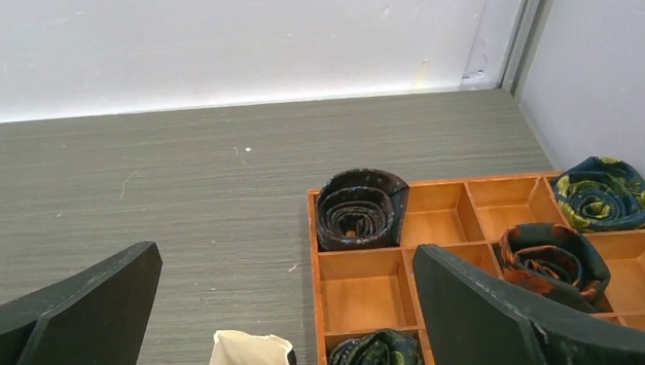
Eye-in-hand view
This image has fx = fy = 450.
camera to point (88, 318) distance pls
Measure in inches. -> 3.8
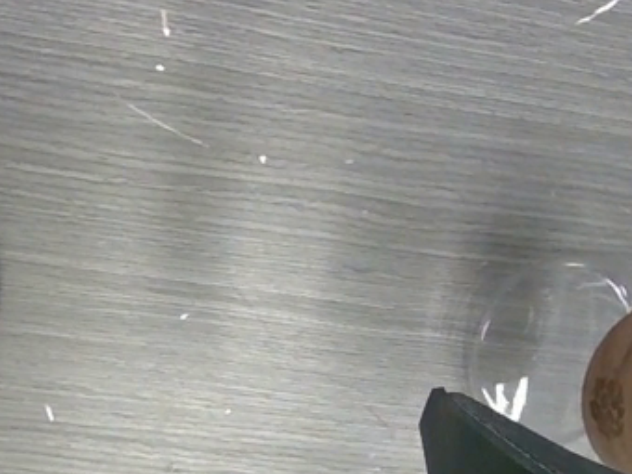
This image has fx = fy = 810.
camera to point (558, 424) distance pls
Measure in inches. -> 14.8
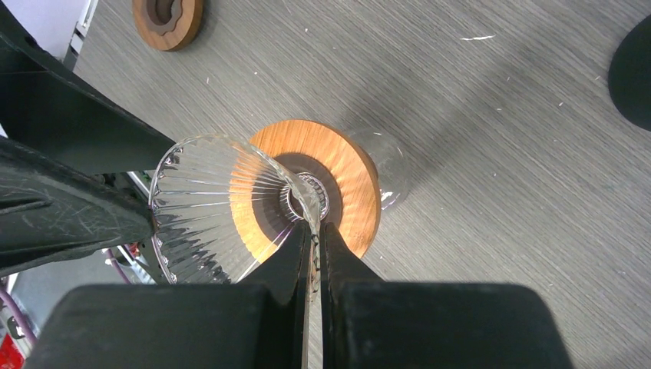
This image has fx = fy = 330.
camera to point (582, 54) distance pls
Measure in inches. -> 9.6
